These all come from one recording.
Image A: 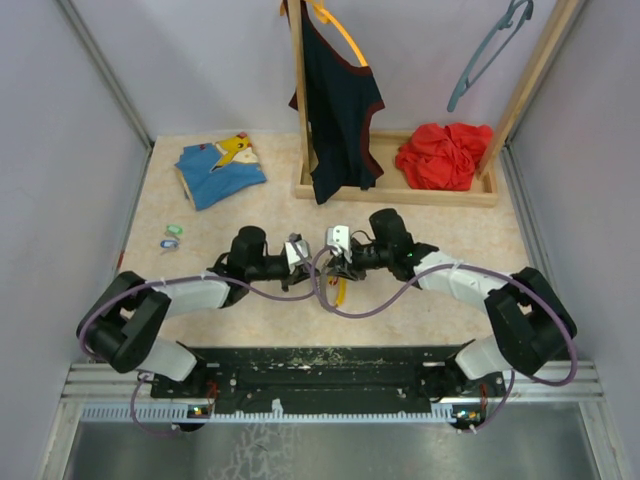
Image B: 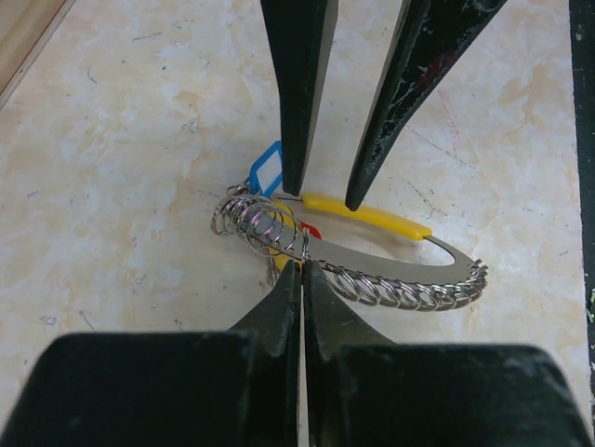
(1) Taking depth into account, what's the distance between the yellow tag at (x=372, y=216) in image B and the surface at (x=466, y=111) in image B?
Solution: That's roughly 11 cm.
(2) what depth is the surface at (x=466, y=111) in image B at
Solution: I'd say 26 cm.
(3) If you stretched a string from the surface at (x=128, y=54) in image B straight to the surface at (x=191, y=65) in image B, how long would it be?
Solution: Estimated: 6 cm.
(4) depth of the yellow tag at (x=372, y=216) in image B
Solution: I'd say 22 cm.
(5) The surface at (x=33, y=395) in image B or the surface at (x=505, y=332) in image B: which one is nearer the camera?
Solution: It looks like the surface at (x=33, y=395) in image B is nearer.
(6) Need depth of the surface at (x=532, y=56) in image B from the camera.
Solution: The depth is 27 cm.
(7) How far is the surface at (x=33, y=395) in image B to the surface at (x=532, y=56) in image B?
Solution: roughly 34 cm
